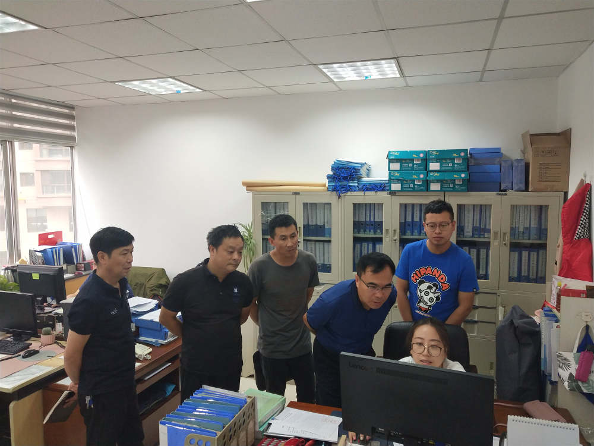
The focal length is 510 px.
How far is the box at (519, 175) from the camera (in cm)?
406.5
